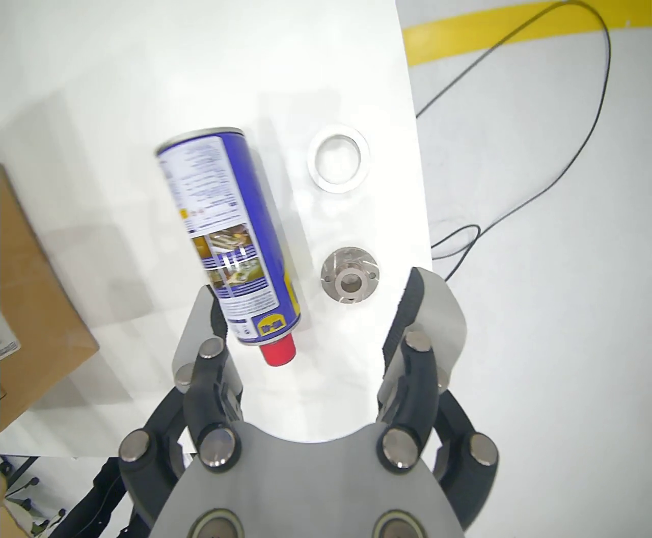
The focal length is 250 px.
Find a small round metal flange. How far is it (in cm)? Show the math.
Pixel: (333, 270)
Endpoints: (320, 275), (379, 275)
Size in the image = 379 - 320 = 59 px
Physical size: about 5.6 cm
Distance from the camera = focal length * physical size / size in the image = 250 * 5.6 / 59 = 23.7 cm
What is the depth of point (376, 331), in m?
0.27
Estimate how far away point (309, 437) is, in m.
0.33
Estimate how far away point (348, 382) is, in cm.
29.3
